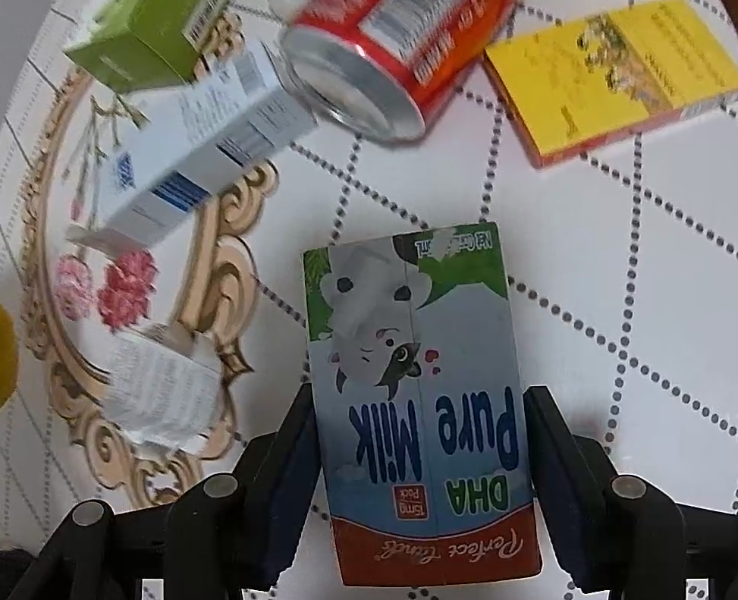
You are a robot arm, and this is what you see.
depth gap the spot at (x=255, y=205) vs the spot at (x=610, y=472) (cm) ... 11.9
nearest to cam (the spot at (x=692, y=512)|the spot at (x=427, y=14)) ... spot at (x=692, y=512)
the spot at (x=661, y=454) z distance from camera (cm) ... 13.0
